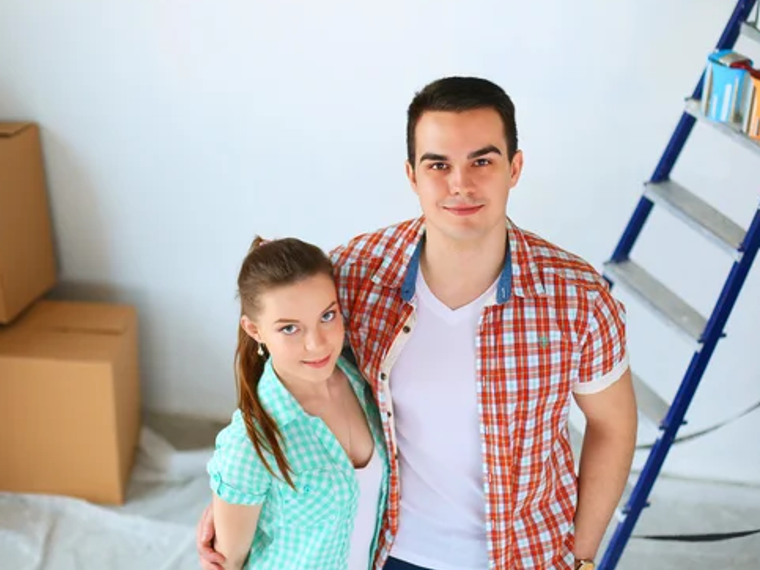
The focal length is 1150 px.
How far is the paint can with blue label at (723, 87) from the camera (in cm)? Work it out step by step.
Opposite edges: (731, 49), (718, 122)
Physical size ≈ 14.9 cm
Apparent size = √((731 − 718)² + (122 − 49)²) = 74 px
Distance = focal length × physical size ÷ apparent size = 1150 × 14.9 ÷ 74 = 231.6 cm
